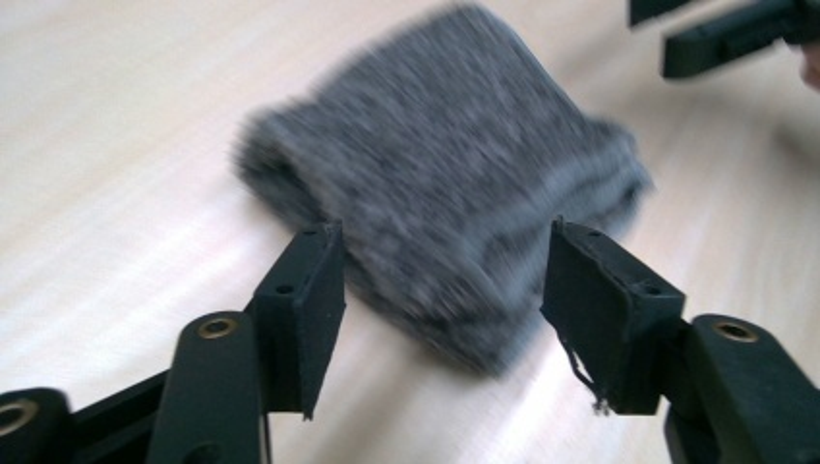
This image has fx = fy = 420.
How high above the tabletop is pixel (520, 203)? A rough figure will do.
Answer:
24 mm
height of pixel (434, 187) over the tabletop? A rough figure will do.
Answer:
24 mm
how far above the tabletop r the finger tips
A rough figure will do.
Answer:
58 mm
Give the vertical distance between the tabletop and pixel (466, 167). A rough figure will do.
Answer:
24 mm
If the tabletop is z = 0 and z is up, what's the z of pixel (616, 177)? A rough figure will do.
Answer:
22 mm
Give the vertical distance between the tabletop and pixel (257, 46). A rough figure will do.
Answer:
0 mm
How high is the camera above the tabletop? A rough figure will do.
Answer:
157 mm
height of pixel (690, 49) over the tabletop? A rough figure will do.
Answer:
73 mm
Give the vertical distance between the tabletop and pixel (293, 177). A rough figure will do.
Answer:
18 mm
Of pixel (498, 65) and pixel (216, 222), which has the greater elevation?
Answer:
pixel (498, 65)
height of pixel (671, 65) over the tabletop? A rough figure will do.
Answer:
64 mm
